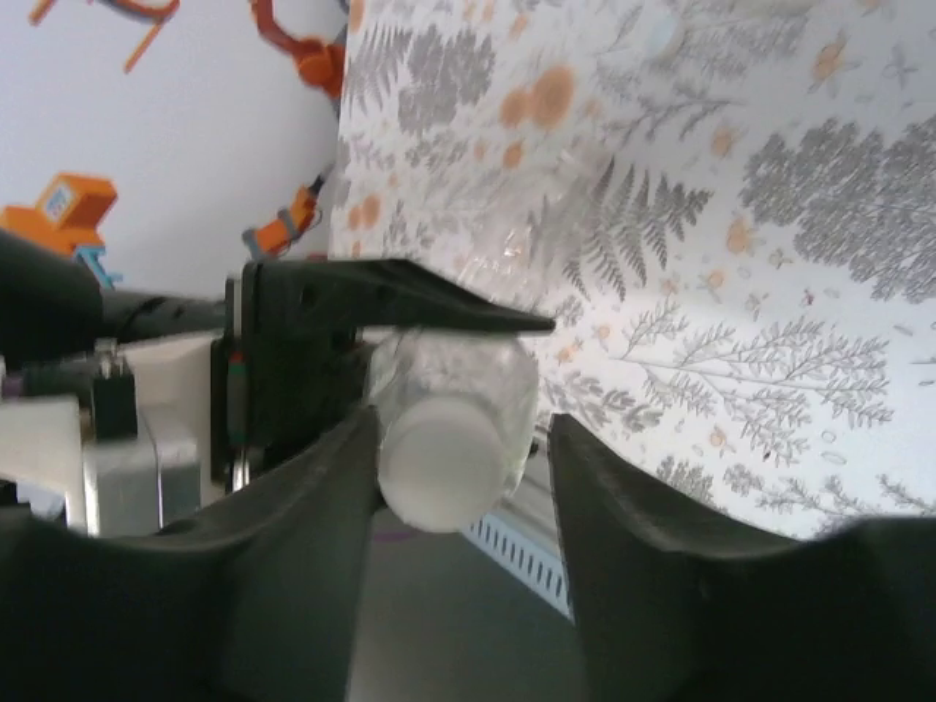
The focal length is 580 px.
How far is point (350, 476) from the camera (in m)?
0.11
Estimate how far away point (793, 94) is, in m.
0.31
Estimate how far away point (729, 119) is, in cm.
33.6
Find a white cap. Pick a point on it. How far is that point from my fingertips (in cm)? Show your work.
Where the fingertips would meet: pixel (464, 422), depth: about 14.9 cm
White cap: pixel (443, 461), depth: about 14.2 cm
Ahead = object depth - fingertip depth = 14.2 - 14.9 = -0.7 cm
Right of the fingertips: about -0.5 cm
Down from the fingertips: about 0.9 cm
Total distance = sqrt(ahead^2 + right^2 + down^2) = sqrt((-0.7)^2 + (-0.5)^2 + 0.9^2) = 1.2 cm
